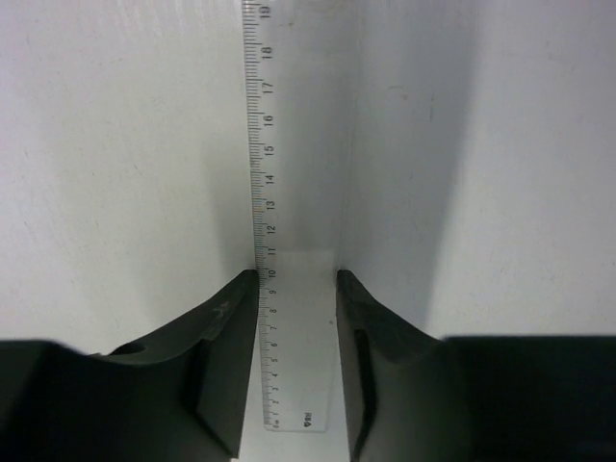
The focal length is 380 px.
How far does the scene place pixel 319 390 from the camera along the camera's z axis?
0.178 m

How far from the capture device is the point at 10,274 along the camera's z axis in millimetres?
149

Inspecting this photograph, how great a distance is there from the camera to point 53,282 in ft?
0.492

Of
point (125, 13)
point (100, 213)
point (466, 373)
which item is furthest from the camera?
point (100, 213)

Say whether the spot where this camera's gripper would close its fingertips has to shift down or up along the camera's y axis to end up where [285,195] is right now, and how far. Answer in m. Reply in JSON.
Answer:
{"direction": "up", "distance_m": 0.030}

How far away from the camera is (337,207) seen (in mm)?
131

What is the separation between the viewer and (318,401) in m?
0.183

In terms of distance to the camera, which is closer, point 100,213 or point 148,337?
point 148,337

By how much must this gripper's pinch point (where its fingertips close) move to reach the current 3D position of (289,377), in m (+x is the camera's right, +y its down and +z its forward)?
(-0.004, 0.050, 0.025)

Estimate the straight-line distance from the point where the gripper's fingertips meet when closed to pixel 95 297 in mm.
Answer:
83

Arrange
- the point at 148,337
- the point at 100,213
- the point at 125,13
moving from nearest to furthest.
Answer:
the point at 148,337, the point at 125,13, the point at 100,213

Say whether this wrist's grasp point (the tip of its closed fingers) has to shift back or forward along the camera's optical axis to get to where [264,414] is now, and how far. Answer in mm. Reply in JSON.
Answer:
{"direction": "forward", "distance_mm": 39}

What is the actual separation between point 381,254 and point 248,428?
0.123m

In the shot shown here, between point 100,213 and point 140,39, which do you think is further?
point 100,213

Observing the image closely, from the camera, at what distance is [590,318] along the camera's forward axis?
0.508 feet

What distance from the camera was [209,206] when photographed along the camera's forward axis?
0.132m

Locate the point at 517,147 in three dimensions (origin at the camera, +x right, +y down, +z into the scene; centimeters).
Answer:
(6.6, -2.8, 12.0)

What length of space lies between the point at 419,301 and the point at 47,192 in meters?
0.144

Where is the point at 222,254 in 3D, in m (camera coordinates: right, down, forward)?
(-0.033, 0.007, 0.142)

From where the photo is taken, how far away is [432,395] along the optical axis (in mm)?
43

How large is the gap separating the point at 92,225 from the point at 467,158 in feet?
0.437

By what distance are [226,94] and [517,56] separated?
0.086m

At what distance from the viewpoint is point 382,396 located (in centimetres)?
5.8

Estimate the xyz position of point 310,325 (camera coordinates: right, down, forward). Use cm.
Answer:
(0.0, 3.8, 15.8)

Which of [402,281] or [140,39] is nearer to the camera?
[140,39]

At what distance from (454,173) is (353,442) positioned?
88 mm

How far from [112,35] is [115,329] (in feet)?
0.381
